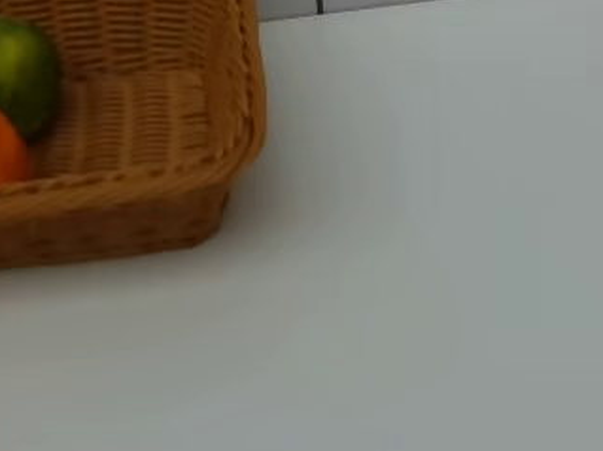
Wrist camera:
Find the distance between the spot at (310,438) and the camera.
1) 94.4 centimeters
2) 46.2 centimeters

2)

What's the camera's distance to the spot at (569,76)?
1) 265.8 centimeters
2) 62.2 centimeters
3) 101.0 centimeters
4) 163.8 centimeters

2)

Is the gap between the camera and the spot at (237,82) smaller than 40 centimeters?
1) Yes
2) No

2)

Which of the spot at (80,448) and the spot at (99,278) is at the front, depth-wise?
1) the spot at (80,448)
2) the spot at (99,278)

1)

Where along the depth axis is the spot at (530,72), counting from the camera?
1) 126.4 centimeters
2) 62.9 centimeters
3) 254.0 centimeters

2)

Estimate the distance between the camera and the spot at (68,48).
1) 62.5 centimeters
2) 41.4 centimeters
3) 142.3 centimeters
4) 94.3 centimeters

1)

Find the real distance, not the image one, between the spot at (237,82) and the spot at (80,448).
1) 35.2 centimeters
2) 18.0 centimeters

2)

